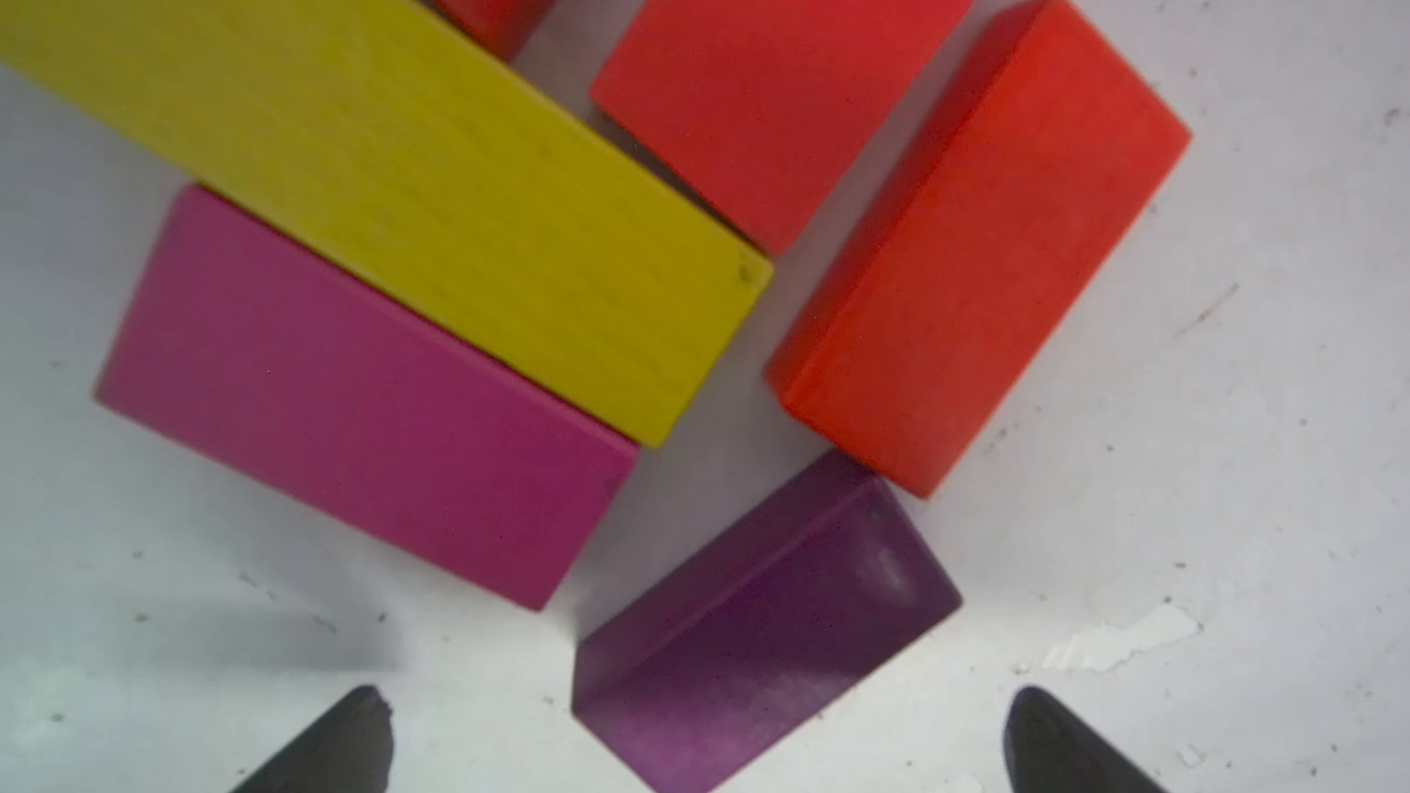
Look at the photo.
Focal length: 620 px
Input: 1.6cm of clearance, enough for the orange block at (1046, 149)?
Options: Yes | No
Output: No
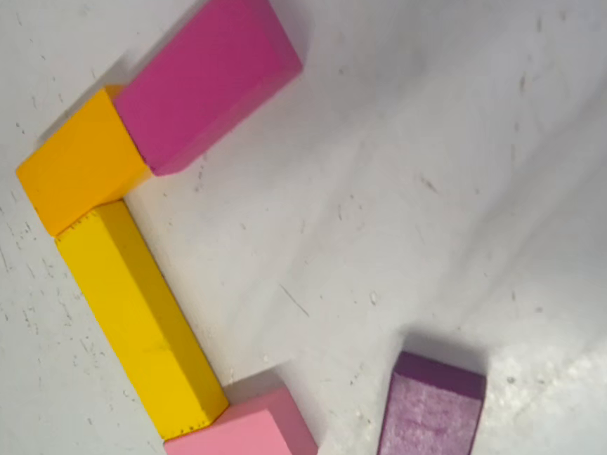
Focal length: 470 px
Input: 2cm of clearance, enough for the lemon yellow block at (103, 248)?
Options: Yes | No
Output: No
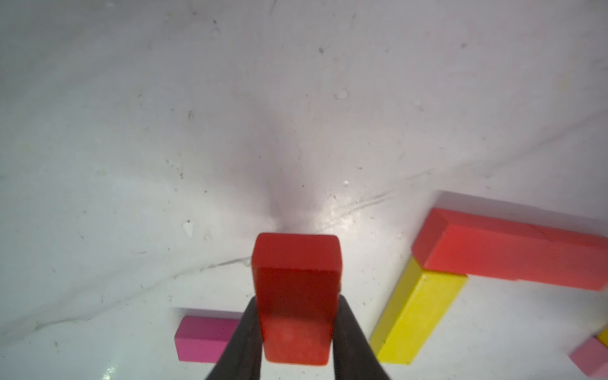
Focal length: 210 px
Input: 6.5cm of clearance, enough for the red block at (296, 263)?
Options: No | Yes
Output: Yes
